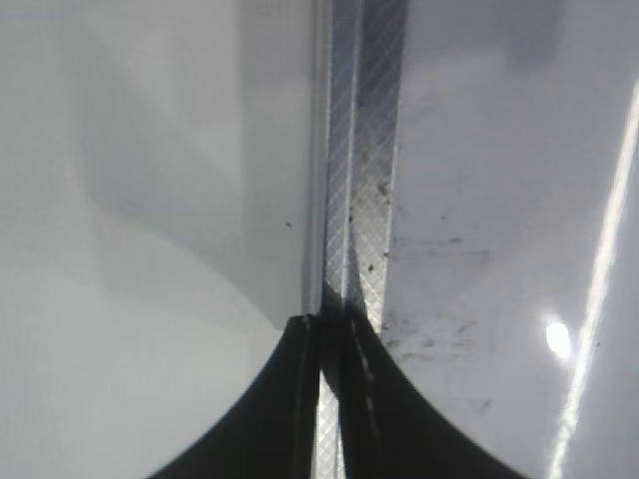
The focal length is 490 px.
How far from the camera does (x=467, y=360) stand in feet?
0.505

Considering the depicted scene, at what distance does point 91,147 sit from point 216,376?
0.238 feet

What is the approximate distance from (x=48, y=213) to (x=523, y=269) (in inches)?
5.08

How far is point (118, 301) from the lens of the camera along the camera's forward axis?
0.424ft

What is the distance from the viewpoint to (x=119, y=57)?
0.109 meters

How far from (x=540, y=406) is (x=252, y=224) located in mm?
117

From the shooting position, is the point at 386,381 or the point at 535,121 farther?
the point at 535,121

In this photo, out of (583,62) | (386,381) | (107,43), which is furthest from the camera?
(583,62)

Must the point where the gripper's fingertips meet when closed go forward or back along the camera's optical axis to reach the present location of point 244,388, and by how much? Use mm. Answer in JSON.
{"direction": "forward", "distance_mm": 25}

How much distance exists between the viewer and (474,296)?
0.480 feet

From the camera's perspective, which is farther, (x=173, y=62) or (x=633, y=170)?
(x=633, y=170)

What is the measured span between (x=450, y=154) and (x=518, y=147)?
19 millimetres

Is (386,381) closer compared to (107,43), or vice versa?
(386,381)

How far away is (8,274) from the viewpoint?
0.395 ft

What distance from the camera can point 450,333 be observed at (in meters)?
0.149

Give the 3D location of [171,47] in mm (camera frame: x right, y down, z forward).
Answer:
(-33, -39, 111)

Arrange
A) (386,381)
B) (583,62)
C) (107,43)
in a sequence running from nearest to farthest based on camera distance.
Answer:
(386,381) < (107,43) < (583,62)

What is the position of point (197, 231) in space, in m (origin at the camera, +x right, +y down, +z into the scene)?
(-0.032, 0.002, 0.127)

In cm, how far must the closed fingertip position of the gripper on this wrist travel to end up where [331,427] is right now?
3.6

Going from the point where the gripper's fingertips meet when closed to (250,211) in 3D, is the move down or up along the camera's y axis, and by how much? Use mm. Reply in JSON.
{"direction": "up", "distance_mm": 35}

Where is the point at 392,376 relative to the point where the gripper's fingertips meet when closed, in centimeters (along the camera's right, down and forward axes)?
(1.1, -0.4, -3.2)

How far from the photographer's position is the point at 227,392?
0.147 m

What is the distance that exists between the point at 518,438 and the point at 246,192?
12.7 cm

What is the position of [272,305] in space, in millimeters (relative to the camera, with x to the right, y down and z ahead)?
(-14, 23, 139)

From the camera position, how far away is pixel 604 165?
13.9cm

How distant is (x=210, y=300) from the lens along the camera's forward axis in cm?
13.5

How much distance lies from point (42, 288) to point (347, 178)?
0.081m
